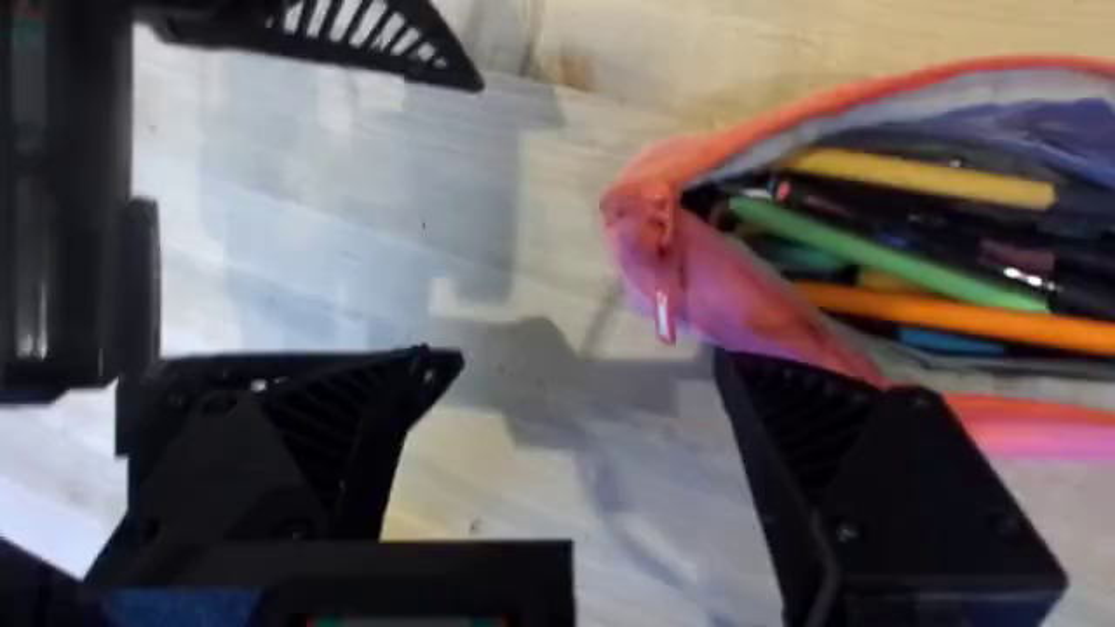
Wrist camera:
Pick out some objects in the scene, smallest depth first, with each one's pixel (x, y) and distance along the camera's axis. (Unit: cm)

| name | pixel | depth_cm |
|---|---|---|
| orange pencil | [1060, 331] | 21.1 |
| pink pencil case | [682, 272] | 21.2 |
| black pen | [1049, 255] | 21.3 |
| yellow pencil | [948, 182] | 22.1 |
| green pencil | [941, 279] | 22.5 |
| blue pen | [929, 340] | 23.3 |
| yellow pencil | [868, 277] | 24.0 |

